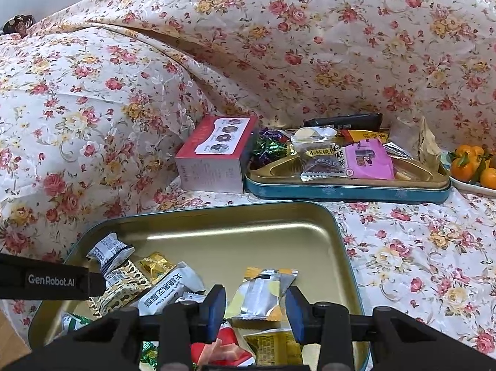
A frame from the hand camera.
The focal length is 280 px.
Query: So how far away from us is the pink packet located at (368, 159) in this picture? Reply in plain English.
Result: Estimated at 35.3 centimetres.
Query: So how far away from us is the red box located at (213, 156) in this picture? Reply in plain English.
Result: Estimated at 37.0 centimetres.
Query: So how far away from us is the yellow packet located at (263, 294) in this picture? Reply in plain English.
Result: Estimated at 23.3 centimetres.
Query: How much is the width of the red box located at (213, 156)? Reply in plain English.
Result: Something like 10.5 centimetres.
